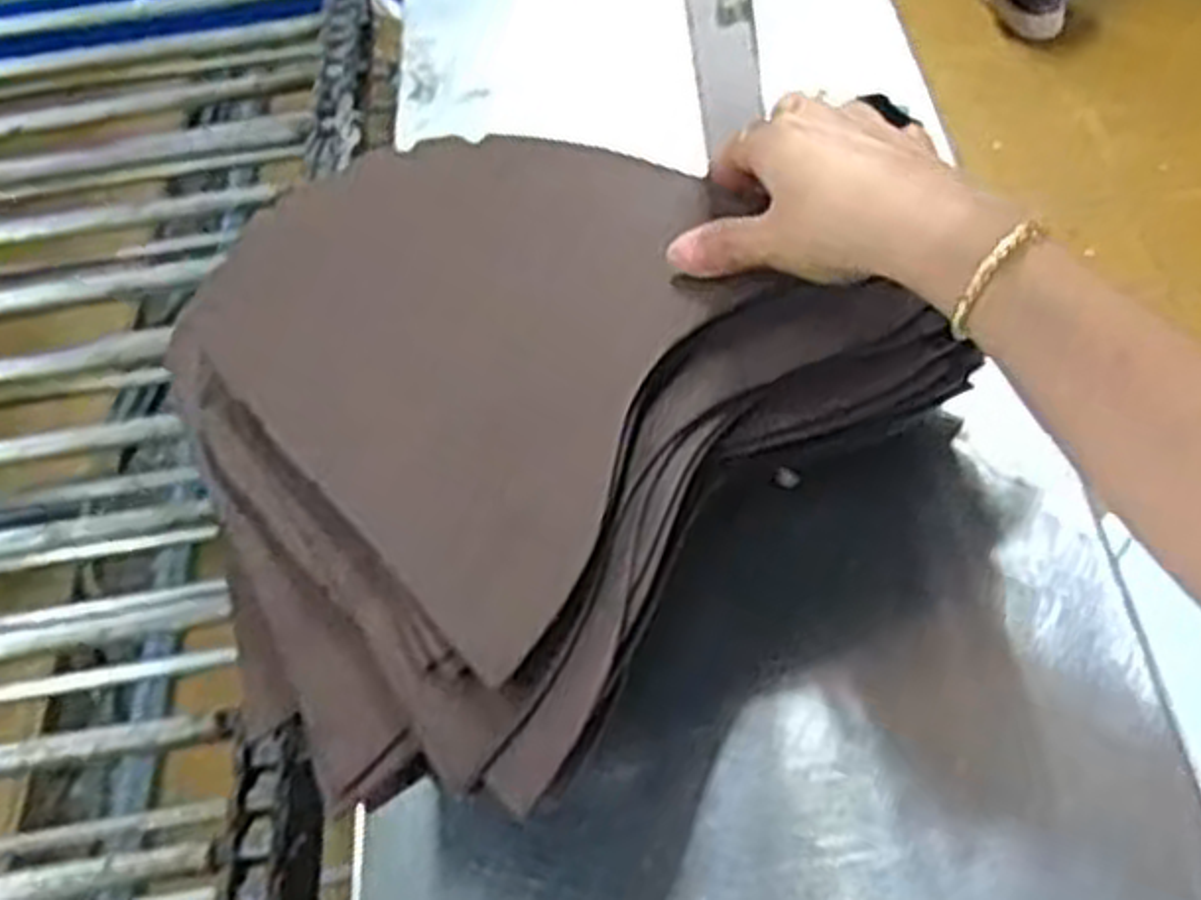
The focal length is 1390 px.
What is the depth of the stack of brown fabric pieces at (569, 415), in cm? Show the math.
Edge pixels: (331, 809), (877, 283)
Real size: about 28.7 cm
Apparent size = sqrt((877 - 331)^2 + (809 - 283)^2) = 758 px
Depth = focal length * real size / apparent size = 1390 * 28.7 / 758 = 52.6 cm
